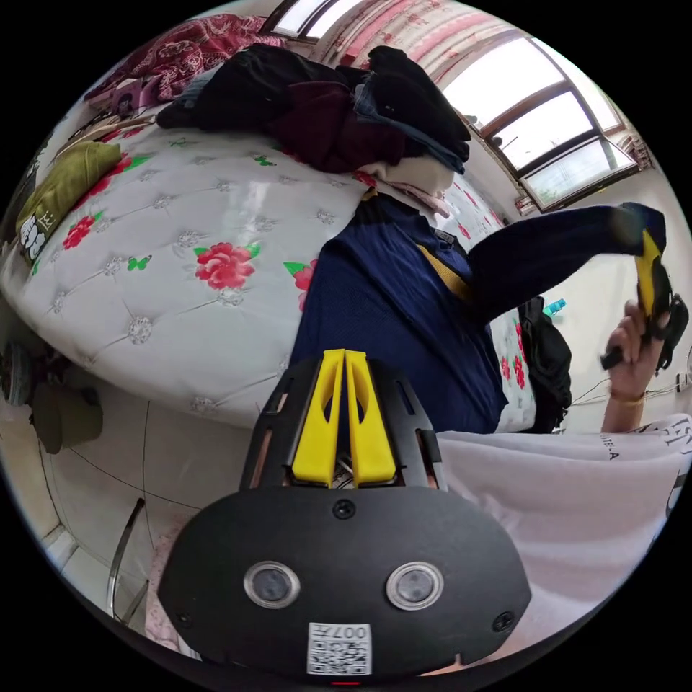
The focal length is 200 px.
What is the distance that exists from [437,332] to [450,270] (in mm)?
284

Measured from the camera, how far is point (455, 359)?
18.66 inches

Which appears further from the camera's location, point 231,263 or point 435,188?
point 435,188

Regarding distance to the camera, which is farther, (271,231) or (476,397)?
(476,397)

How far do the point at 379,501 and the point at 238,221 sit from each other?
45.3 cm

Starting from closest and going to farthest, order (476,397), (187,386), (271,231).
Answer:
(187,386) → (271,231) → (476,397)

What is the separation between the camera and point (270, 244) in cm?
33.2

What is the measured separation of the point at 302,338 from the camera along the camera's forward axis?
312mm

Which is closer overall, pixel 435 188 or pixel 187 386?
pixel 187 386

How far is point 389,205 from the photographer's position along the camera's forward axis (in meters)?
0.527

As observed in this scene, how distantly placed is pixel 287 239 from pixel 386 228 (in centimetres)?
26.9

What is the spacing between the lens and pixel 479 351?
1.791 feet

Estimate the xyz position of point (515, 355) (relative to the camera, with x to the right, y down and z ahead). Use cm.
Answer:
(78.3, 1.2, 77.1)

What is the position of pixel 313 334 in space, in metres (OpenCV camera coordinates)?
(-0.057, -0.029, 0.322)

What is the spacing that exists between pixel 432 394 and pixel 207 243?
1.757 ft

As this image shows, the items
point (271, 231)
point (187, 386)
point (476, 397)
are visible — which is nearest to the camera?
point (187, 386)

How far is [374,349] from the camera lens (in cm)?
36.9

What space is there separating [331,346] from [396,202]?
0.555m

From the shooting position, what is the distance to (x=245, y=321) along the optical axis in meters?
0.283

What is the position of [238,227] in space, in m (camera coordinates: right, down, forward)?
(-0.209, -0.237, 0.310)

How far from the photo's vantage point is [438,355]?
445 mm

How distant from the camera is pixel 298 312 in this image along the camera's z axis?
1.071 feet

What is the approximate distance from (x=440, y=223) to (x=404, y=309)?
577 mm
